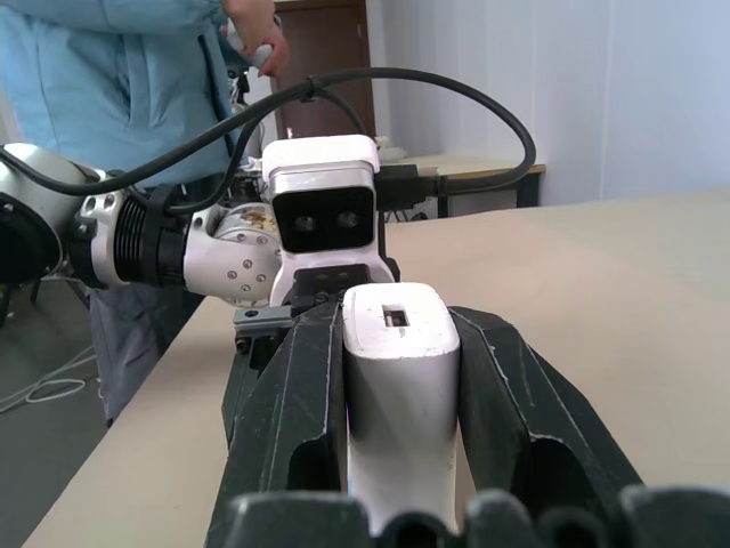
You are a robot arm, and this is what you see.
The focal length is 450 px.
<question>In terms of distance from the camera, by what margin does point [78, 152] exceed point [155, 407], in centimetres?</question>
<answer>49.3</answer>
<question>Which is nearer in depth, point [147, 145] or point [16, 267]?</question>
<answer>point [16, 267]</answer>
<question>i need the depth for point [545, 386]
Answer in centimetres.</question>
<answer>6.6</answer>
<question>Camera-to-point [45, 254] range, in centimetres?</question>
<answer>23.8</answer>
<question>is the camera less than 20 cm away from point [372, 176]
(Y/N)</question>
<answer>Y</answer>
<question>Calculate the distance from point [147, 145] to point [545, 386]. Answer in centimetres.</question>
<answer>85.0</answer>
